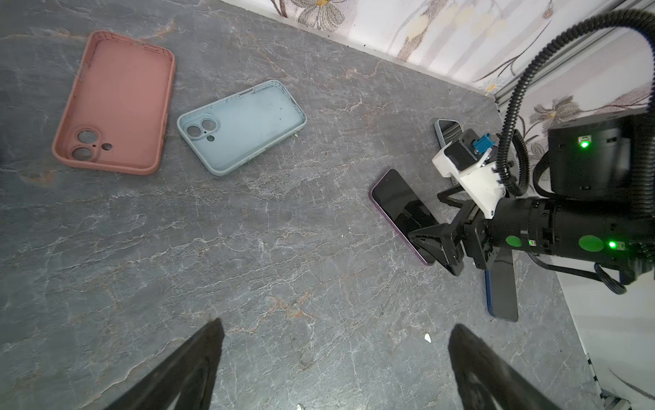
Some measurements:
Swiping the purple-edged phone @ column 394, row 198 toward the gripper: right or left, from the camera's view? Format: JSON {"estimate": "left"}
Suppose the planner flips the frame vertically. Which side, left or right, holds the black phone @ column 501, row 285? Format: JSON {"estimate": "right"}
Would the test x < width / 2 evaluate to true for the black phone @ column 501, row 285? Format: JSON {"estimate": "no"}
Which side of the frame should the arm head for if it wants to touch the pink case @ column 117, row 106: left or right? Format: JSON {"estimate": "left"}
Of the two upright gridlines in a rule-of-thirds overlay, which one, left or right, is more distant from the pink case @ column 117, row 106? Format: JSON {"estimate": "right"}
